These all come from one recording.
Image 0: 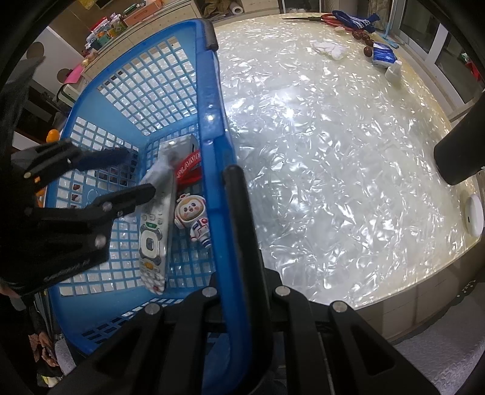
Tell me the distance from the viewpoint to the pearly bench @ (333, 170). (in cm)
18.6
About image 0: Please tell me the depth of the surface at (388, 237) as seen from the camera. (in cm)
15.7
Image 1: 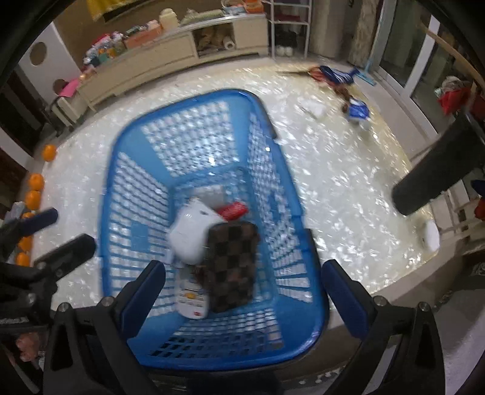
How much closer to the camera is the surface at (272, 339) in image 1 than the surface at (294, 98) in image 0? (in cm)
8.4
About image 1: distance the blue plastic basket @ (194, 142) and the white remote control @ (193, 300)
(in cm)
22.7
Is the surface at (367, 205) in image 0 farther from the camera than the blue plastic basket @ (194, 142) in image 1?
no
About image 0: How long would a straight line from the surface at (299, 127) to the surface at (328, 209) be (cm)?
10.3
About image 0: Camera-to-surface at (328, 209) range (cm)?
18.0
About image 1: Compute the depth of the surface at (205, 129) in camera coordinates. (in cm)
24.2
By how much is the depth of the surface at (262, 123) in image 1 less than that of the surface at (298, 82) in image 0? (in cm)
3.4
